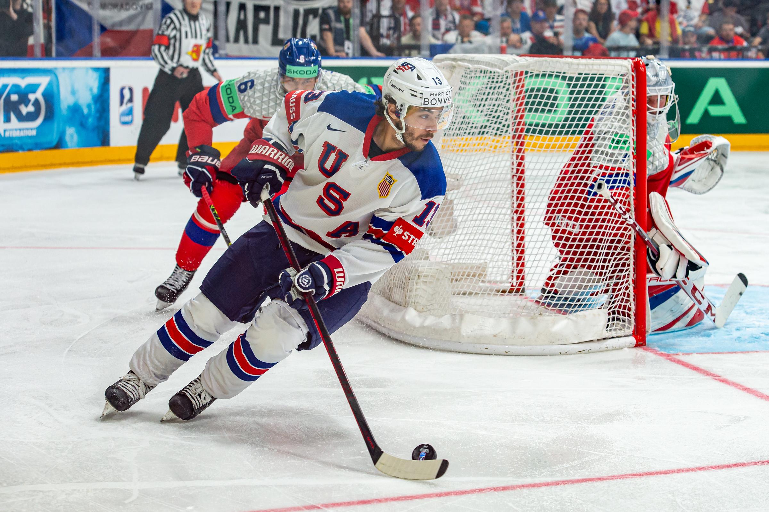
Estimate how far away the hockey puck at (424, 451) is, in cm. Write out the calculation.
Opposite edges: (411, 454), (436, 452)
Actual size ≈ 6.3 cm
Size in pixels = √((436 − 411)² + (454 − 452)²) = 25 px
Focal length ≈ 1800 px
Depth = focal length × actual size / size in pixels = 1800 × 6.3 / 25 = 453.6 cm
